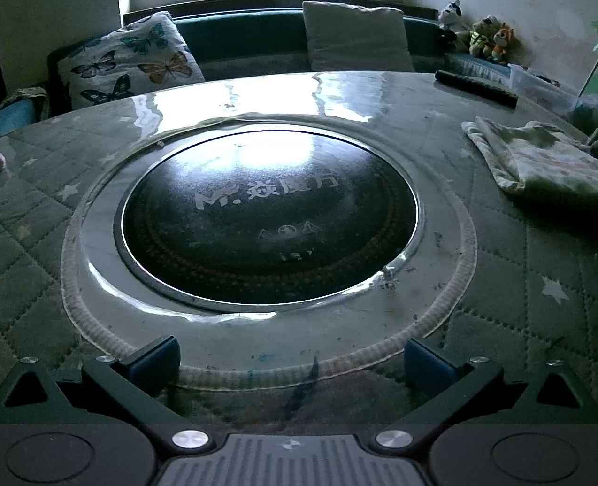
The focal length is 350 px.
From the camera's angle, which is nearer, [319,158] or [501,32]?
[319,158]

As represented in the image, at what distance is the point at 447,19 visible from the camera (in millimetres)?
1735

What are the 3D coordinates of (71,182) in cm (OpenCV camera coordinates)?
(-21.8, -6.0, 28.0)

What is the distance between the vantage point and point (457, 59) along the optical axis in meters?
1.72

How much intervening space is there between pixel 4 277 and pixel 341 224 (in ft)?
0.82

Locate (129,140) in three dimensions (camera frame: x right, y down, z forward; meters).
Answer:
(-0.187, -0.115, 0.344)

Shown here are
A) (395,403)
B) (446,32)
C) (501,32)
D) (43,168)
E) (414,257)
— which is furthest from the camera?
(446,32)

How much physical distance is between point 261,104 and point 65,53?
1704 millimetres

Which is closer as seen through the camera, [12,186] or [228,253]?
[228,253]

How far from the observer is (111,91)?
1.22m

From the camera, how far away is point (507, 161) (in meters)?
0.29

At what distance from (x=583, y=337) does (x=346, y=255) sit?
16.8 cm

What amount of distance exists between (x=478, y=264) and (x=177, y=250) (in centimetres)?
19.7

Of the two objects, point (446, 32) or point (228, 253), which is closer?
point (228, 253)

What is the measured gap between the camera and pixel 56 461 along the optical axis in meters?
0.04

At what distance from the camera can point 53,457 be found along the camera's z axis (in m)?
0.04

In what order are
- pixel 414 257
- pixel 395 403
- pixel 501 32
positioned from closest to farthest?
pixel 395 403 < pixel 414 257 < pixel 501 32

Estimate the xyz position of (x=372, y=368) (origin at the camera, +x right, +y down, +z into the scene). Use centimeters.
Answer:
(3.4, 5.8, 15.3)

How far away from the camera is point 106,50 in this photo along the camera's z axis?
1235 millimetres

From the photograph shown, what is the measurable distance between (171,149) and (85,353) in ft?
0.76

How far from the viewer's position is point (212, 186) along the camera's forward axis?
0.899 feet

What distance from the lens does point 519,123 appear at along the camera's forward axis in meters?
0.44

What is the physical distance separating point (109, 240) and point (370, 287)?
179 mm
